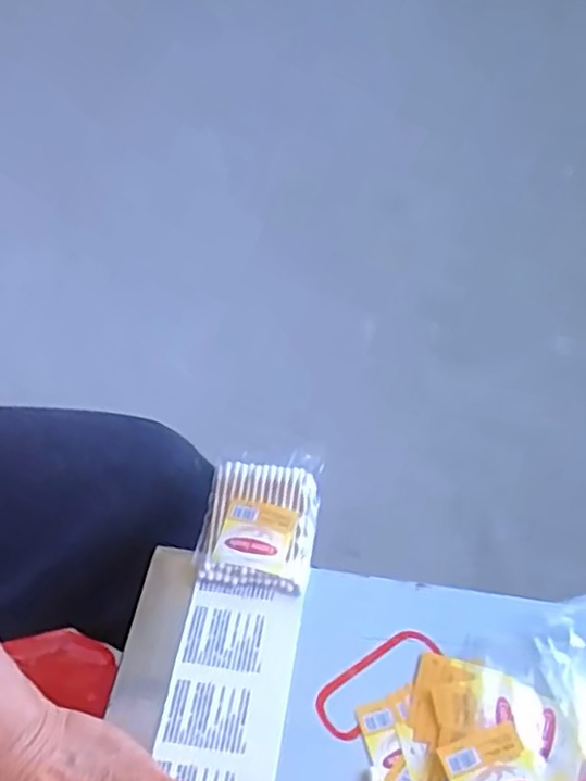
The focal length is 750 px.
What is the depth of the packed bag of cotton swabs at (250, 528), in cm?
42.0
